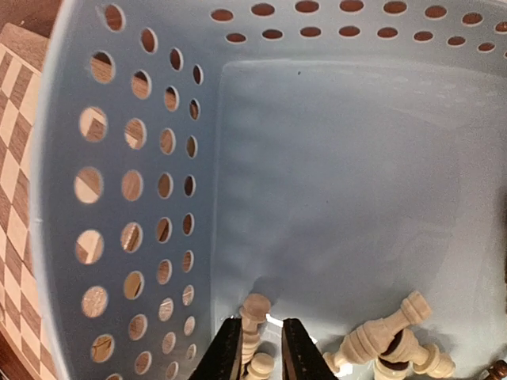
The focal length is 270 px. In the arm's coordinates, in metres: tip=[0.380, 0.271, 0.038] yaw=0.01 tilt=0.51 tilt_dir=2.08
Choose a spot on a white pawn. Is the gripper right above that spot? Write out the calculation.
White pawn: at (261, 366)
Where the gripper would land: (272, 311)
Error right in the picture ~ -0.004 m
Error up in the picture ~ -0.029 m
Picture right, in the arm's axes = (cos(yaw), sin(yaw)) = (cos(0.01), sin(0.01)) = (1.000, 0.010)
Picture up, in the arm's axes = (-sin(yaw), cos(yaw)) = (-0.010, 1.000)
Move = error right * picture right + error up * picture up = -0.004 * (1.000, 0.010) + (-0.029) * (-0.010, 1.000) = (-0.004, -0.029) m
New position = tip + move = (0.380, 0.271) + (-0.004, -0.029) = (0.376, 0.242) m
Distance to move = sqrt((-0.004)**2 + (-0.029)**2) = 0.029 m
Lined up (within 0.02 m)? 0.029 >= 0.02, so no
